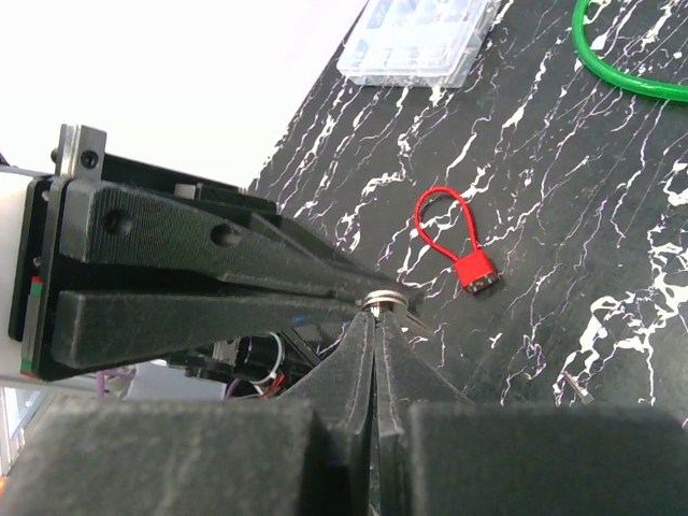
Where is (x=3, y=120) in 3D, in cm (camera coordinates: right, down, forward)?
(-41.8, -16.9, 60.6)

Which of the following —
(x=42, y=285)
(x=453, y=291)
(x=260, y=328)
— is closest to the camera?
(x=42, y=285)

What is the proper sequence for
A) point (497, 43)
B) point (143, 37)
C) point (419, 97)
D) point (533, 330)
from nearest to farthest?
point (533, 330)
point (497, 43)
point (419, 97)
point (143, 37)

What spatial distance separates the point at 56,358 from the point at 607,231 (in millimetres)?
404

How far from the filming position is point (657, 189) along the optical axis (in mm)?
376

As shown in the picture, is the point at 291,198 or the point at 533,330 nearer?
the point at 533,330

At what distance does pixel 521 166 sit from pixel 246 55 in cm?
47.0

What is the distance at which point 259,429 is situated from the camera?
0.033 m

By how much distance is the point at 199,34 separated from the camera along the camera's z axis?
0.678 m

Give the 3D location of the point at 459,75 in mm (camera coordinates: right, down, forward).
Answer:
(141, -221, 556)

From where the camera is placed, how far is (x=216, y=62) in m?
0.707

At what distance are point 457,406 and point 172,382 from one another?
76.0cm

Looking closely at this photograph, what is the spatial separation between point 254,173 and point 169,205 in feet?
2.170

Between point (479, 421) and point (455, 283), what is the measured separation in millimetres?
451

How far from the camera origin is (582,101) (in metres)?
0.451

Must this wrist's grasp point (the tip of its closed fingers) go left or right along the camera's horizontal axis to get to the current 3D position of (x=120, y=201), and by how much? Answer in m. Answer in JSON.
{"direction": "left", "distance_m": 0.068}

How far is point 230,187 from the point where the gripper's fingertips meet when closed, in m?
0.089

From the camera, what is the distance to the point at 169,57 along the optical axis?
0.672 metres

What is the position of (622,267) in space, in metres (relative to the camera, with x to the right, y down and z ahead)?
(0.234, 0.008, 0.372)

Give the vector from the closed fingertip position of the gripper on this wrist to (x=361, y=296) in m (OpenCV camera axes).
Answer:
(0.003, -0.005, 0.026)

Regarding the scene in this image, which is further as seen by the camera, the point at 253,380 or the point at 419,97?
the point at 419,97

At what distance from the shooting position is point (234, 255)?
16.0 centimetres

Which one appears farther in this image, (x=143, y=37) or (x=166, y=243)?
(x=143, y=37)

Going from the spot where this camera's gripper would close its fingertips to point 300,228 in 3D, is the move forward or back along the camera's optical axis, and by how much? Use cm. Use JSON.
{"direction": "forward", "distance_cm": 6.8}

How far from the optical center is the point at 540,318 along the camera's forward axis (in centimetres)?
40.1

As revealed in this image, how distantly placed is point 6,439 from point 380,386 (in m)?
1.126

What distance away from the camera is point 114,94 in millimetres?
657
